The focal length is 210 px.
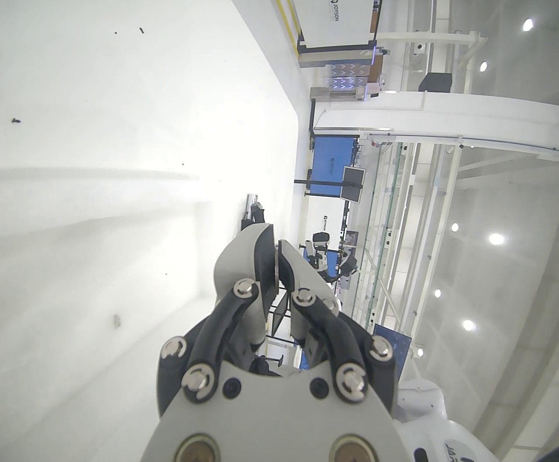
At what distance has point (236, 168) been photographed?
34.3 centimetres

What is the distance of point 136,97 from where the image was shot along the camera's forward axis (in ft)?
0.53

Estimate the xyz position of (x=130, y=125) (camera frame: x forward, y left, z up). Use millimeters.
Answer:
(160, 116, 91)

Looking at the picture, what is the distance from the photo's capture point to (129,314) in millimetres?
183

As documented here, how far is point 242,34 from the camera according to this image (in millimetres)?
295

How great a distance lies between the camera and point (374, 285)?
5478 millimetres

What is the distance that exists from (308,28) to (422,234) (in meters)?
4.42

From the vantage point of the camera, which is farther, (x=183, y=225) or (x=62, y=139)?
(x=183, y=225)

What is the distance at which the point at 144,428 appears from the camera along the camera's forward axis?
0.687 feet

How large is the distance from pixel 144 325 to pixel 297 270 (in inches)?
7.14

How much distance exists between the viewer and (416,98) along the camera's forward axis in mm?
3341

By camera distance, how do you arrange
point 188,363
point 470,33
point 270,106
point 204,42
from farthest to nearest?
1. point 470,33
2. point 270,106
3. point 204,42
4. point 188,363

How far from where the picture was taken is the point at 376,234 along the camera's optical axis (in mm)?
5366

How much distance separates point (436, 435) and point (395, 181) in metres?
5.50

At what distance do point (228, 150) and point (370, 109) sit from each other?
4352mm

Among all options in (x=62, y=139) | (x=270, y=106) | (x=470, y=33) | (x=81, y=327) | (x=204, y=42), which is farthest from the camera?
(x=470, y=33)

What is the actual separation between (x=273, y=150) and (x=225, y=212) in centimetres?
26.5

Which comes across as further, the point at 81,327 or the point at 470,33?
the point at 470,33

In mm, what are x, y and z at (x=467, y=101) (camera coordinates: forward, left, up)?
(3061, -3075, 2219)

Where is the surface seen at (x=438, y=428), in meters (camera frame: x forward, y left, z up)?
(0.386, -0.336, -0.391)

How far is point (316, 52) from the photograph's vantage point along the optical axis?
2884 mm

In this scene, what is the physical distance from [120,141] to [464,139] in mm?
4757

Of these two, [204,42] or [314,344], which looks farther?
[204,42]
